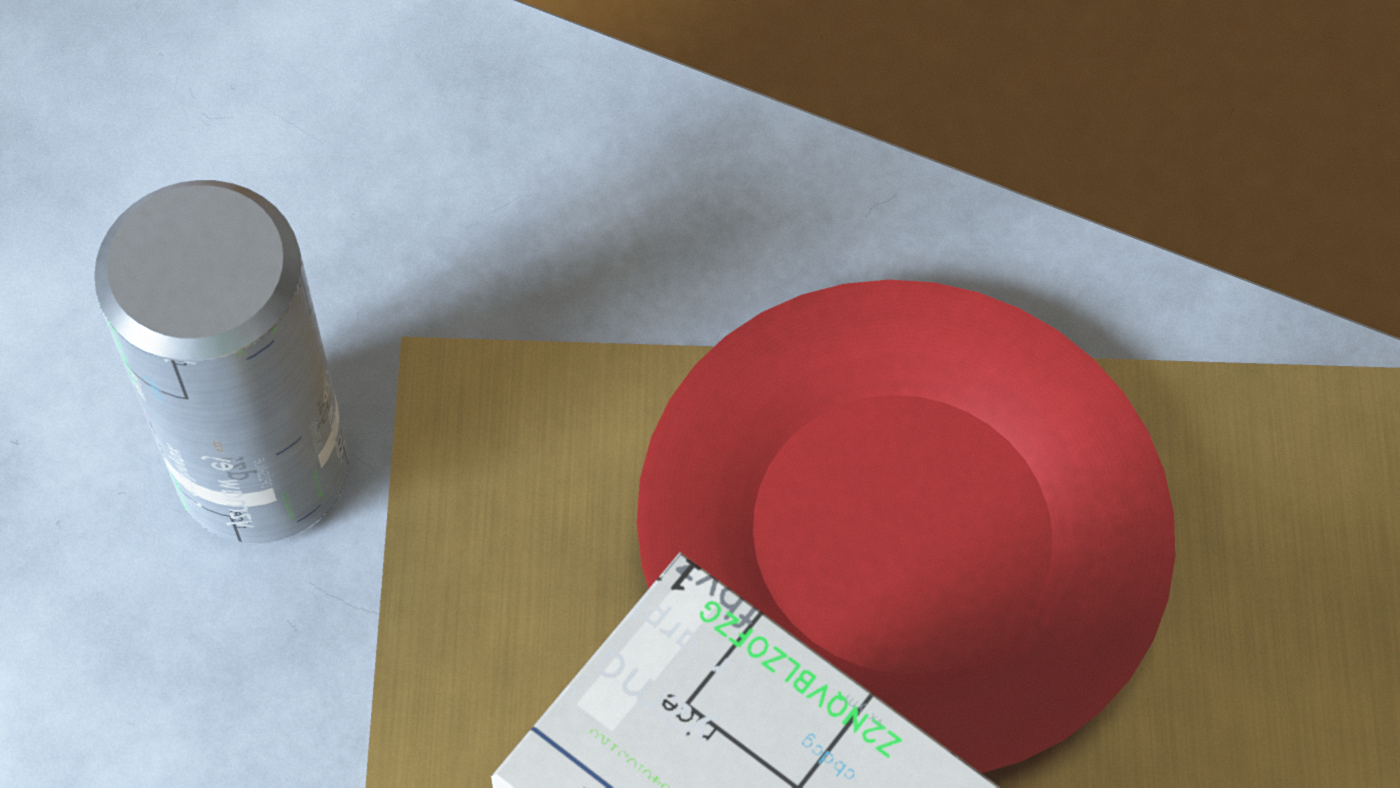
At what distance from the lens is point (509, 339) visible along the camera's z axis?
76.6 centimetres

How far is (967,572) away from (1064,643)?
37mm

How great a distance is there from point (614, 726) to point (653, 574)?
183 mm

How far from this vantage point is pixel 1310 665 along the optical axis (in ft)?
2.385

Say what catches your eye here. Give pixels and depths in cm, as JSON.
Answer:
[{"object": "plate", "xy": [923, 506], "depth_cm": 74.1}]

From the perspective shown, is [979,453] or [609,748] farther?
[979,453]

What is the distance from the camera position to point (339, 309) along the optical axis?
30.24 inches

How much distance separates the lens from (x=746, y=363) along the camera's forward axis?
2.460ft

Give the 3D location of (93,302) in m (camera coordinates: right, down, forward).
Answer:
(-0.192, -0.029, 0.766)

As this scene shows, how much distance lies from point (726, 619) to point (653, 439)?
19.4cm

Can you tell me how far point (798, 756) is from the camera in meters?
0.534

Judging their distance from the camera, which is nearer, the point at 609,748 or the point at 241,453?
the point at 609,748

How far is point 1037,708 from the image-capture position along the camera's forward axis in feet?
2.314

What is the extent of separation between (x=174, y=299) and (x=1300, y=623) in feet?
1.146

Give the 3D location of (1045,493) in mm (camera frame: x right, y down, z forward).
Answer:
(106, 31, 743)

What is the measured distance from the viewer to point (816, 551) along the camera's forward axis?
733 mm

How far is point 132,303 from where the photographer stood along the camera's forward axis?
617 millimetres

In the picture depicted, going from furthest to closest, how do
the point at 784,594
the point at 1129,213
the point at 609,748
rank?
1. the point at 1129,213
2. the point at 784,594
3. the point at 609,748
